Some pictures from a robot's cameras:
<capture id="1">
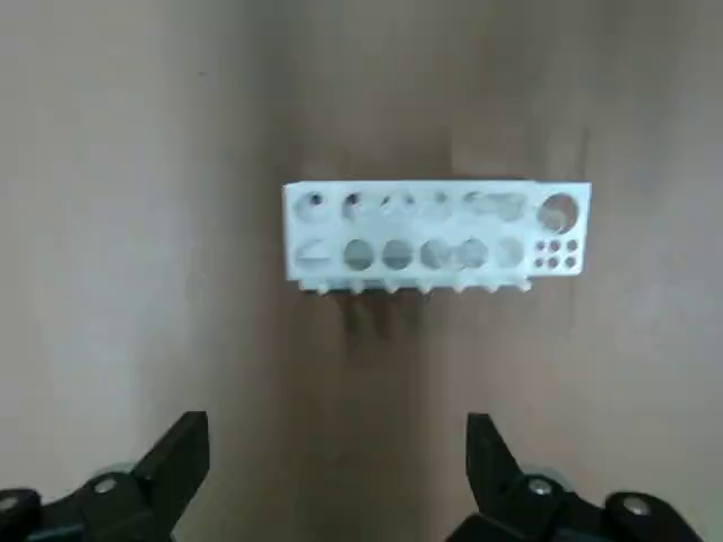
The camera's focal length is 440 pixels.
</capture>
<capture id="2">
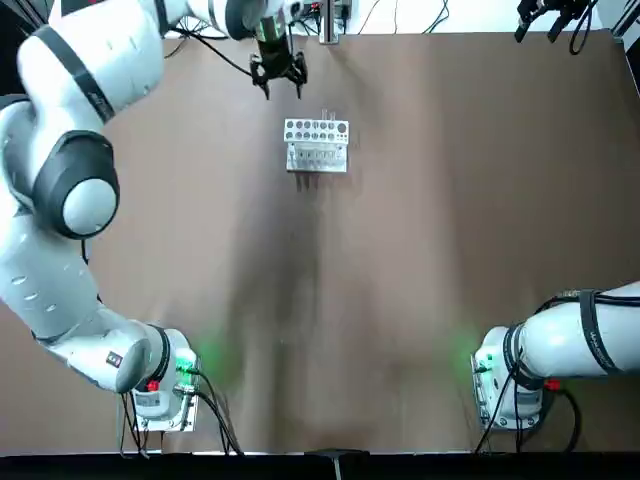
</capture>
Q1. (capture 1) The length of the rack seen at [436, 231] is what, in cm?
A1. Taking its longest dimension, the rack seen at [436, 231] measures about 22.2 centimetres.

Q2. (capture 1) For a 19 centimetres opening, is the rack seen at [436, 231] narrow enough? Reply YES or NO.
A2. YES.

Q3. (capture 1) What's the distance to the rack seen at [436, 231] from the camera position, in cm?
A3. The distance between the lens and the rack seen at [436, 231] is 31.2 centimetres.

